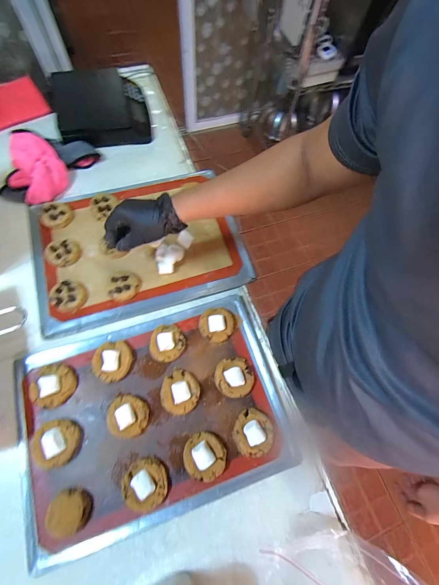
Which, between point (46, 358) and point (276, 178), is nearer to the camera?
point (276, 178)

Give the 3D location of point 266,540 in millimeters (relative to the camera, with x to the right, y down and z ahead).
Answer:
(76, 397, 441)

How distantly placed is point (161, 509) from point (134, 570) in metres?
0.09

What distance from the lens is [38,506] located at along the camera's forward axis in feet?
1.42

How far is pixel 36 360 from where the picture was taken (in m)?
0.54

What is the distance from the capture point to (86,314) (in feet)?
1.86

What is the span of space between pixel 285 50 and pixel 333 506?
6.079 ft

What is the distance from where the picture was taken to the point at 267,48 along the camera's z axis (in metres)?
1.61

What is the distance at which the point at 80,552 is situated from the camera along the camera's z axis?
0.44 meters

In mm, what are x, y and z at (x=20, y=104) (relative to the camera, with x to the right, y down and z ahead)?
(-580, -547, 803)

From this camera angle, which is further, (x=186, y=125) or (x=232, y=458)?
(x=186, y=125)

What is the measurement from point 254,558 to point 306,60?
1661 mm

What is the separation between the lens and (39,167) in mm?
639

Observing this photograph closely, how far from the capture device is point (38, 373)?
0.52m

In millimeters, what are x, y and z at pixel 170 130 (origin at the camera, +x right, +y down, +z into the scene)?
(-139, -460, 781)

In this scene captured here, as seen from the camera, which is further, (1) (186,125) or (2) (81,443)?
(1) (186,125)

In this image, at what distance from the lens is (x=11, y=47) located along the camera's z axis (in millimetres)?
1235

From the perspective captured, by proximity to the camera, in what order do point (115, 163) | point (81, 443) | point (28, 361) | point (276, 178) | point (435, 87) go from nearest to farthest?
point (435, 87) < point (276, 178) < point (81, 443) < point (28, 361) < point (115, 163)

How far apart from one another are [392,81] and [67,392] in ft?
1.95

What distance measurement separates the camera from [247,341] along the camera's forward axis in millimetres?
561

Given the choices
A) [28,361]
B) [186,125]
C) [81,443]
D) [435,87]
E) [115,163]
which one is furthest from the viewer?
[186,125]

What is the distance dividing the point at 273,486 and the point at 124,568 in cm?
26.6

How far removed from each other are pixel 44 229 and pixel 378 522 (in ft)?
4.98
